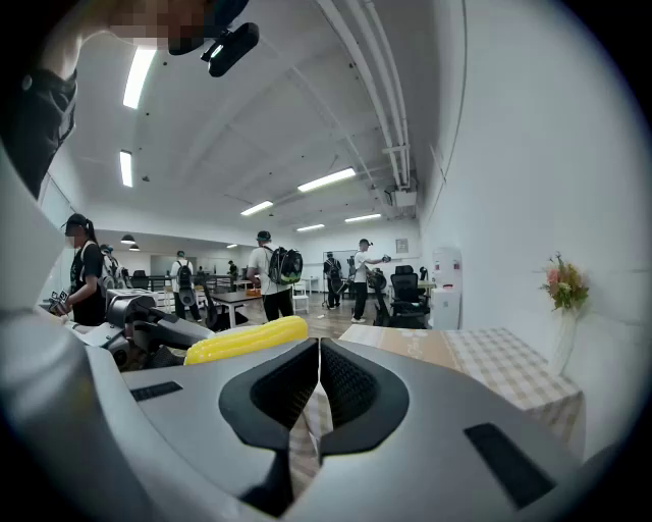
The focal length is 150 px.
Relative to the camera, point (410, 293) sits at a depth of 2.39 m.
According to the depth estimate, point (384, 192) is 3.37 m from the camera.
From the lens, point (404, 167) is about 2.14 m away.
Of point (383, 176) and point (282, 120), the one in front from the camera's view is point (282, 120).
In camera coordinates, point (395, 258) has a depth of 4.95 m.
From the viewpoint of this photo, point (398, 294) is 2.44 m away.
